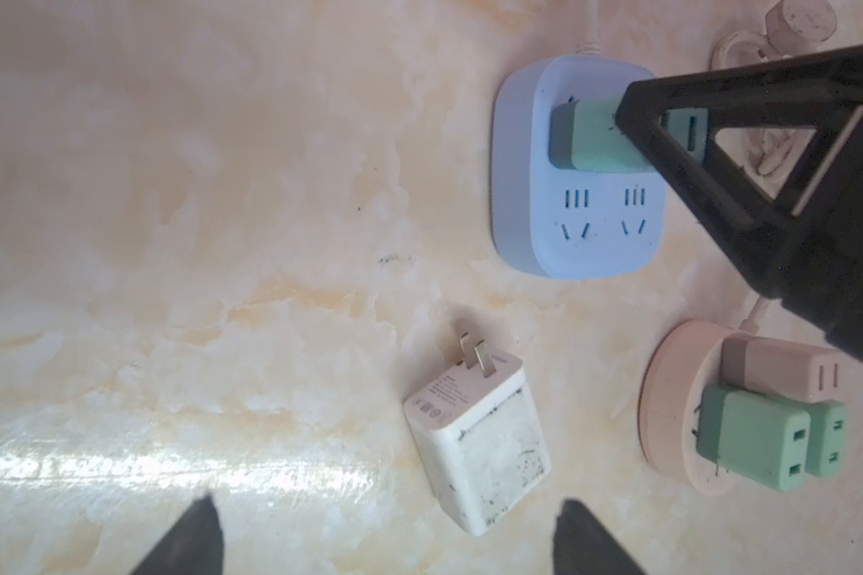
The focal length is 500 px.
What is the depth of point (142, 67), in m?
0.17
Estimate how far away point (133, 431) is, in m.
0.18
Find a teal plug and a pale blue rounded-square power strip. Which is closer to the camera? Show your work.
Teal plug: pixel (754, 428), depth ≈ 27.5 cm
Pale blue rounded-square power strip: pixel (574, 222), depth ≈ 23.4 cm
Depths: 23.4 < 27.5
Closer to the camera: pale blue rounded-square power strip
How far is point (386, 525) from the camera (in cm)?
23.5
